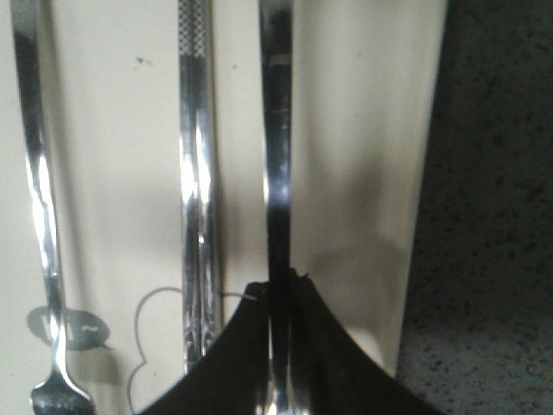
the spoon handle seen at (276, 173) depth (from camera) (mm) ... 105
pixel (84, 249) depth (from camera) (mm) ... 146
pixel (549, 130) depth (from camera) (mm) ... 114
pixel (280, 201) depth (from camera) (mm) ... 108
